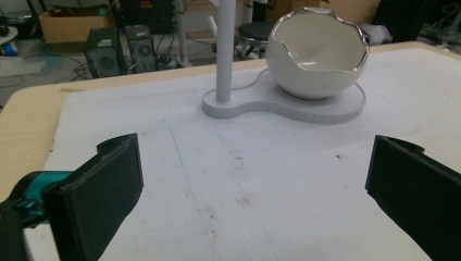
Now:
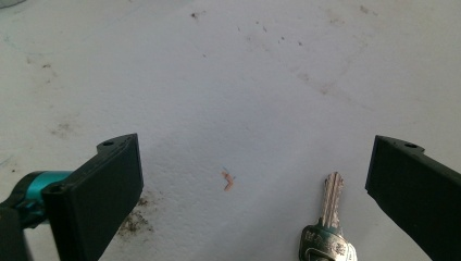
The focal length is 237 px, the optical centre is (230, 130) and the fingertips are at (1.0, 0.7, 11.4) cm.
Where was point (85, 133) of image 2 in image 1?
[258, 210]
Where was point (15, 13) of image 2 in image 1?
[226, 123]
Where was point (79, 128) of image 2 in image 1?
[255, 205]
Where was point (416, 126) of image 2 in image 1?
out of view
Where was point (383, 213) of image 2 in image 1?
out of view
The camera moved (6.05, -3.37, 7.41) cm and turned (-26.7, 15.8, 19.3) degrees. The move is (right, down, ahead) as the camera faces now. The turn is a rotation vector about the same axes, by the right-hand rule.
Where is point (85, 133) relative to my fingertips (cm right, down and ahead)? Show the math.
In image 1: (258, 210)
Lens distortion: small
With the camera's turn undone = (258, 210) rotated by (26.7, -15.8, -19.3) degrees = (198, 96)
Shift in x = 198 - 85 = 113 px
Pixels from centre = 198 - 230 = -32 px
Depth = (focal length · move right - pixels from centre · move ahead) / shift = (237 · 6.05 - (-32) · 7.41) / 113 = (1433.85 - (-237.12)) / 113 = 1670.97 / 113 = 14.8 cm
Right of the camera = (x - centre x) · depth / focal length = (85 - 230) · 14.8 / 237 = -9.1 cm
Down from the camera = (y - centre y) · depth / focal length = (133 - 130) · 14.8 / 237 = 0.2 cm
From the fingertips = (right, down, depth) - fingertips = (-9.1, 0.2, 14.8) - (1.0, 0.7, 11.4) = (-10.1, -0.5, 3.4) cm
If I closed now, would that point be between the fingertips? no
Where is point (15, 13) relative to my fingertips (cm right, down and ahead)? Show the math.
In image 1: (226, 123)
Lens distortion: small
With the camera's turn undone = (226, 123) rotated by (26.7, -15.8, -19.3) degrees = (130, 15)
Shift in x = 130 - 15 = 115 px
Pixels from centre = 130 - 230 = -100 px
Depth = (focal length · move right - pixels from centre · move ahead) / shift = (237 · 6.05 - (-100) · 7.41) / 115 = (1433.85 - (-741)) / 115 = 2174.85 / 115 = 18.9 cm
Right of the camera ≈ -17.3 cm
Down from the camera ≈ -9.4 cm
From the fingertips = (right, down, depth) - fingertips = (-17.3, -9.4, 18.9) - (1.0, 0.7, 11.4) = (-18.3, -10.1, 7.5) cm
If I closed now, would that point be between the fingertips? no
